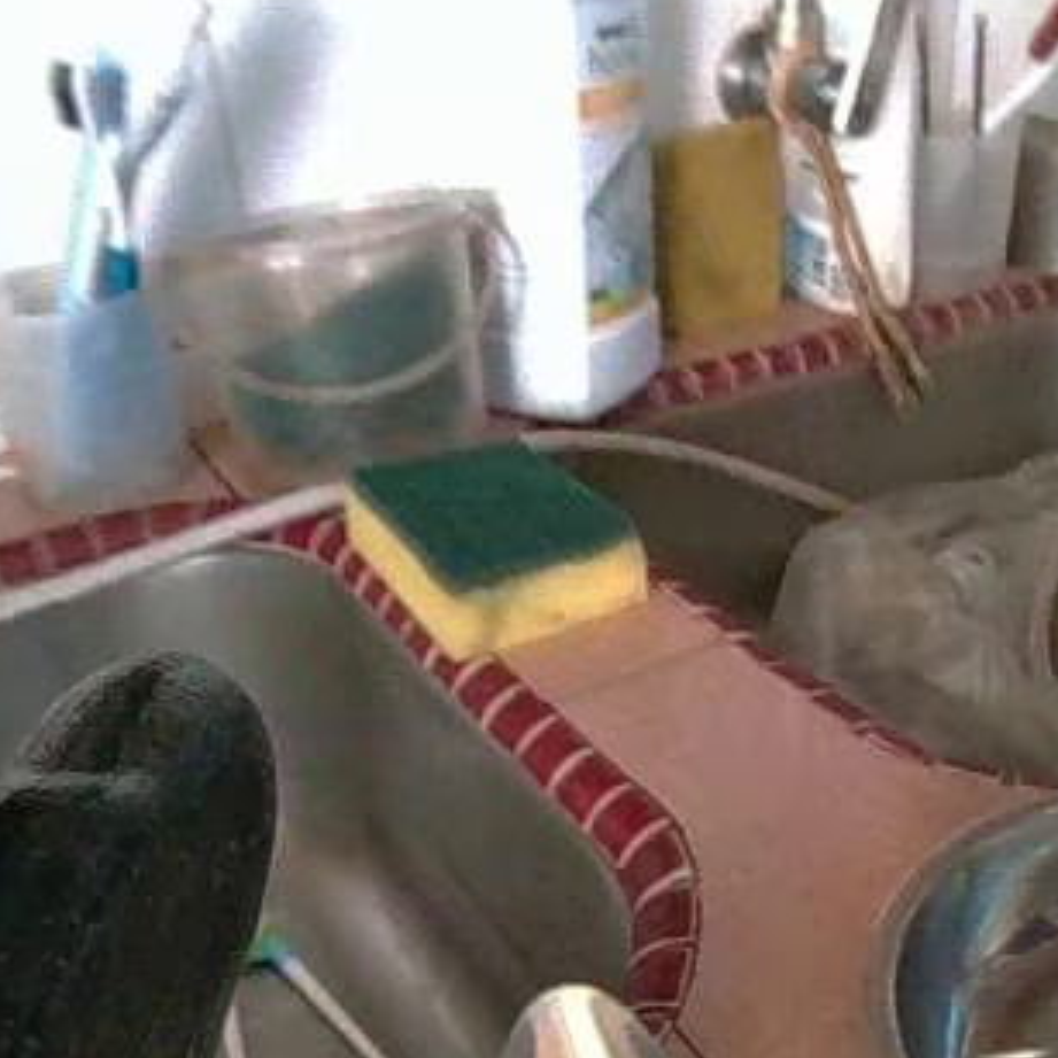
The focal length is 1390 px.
1. I'd like to know the width of the yellow-green sponge.
[A] 8.2 cm
[B] 4.6 cm
[A] 8.2 cm
